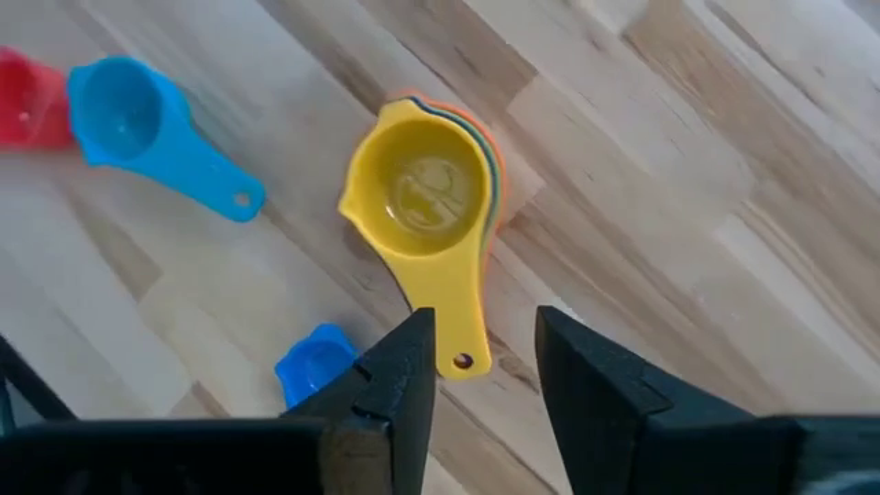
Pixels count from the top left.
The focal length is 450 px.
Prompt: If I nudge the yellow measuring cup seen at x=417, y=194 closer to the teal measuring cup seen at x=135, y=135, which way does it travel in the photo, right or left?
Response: Left.

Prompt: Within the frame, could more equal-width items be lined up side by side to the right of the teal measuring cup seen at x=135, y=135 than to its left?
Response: Yes.

